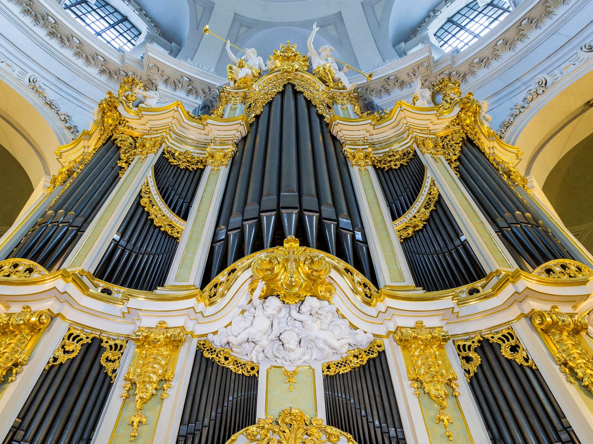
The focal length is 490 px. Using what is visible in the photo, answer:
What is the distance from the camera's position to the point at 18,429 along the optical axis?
318cm

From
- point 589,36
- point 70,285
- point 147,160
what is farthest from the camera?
point 589,36

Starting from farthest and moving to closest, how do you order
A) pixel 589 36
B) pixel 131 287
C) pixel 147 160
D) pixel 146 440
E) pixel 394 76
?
1. pixel 394 76
2. pixel 589 36
3. pixel 147 160
4. pixel 131 287
5. pixel 146 440

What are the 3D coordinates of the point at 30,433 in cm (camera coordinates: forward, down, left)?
(318, 140, 176)

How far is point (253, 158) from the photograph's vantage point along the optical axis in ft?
23.8

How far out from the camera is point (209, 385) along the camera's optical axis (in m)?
3.85

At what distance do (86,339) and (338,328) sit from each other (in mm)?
2108

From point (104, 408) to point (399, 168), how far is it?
527 cm

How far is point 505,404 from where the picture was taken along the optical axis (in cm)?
360

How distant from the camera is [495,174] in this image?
257 inches

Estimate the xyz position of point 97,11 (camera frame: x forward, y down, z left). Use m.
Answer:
(12.80, -5.59, 5.28)

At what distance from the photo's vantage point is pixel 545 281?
414 centimetres

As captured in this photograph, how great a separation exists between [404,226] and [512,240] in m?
1.30

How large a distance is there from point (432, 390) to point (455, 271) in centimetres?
175

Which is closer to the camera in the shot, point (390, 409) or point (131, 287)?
point (390, 409)

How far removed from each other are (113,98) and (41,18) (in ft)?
13.4

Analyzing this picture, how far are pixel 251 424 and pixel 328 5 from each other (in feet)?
45.6

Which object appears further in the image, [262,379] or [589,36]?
[589,36]

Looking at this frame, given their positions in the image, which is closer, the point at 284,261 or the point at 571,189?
the point at 284,261

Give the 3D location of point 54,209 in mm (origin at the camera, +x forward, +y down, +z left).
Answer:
(5548, -150, 2795)

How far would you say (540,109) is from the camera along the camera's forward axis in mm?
9106

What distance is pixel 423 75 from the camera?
453 inches

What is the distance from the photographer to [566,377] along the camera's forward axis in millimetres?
3511
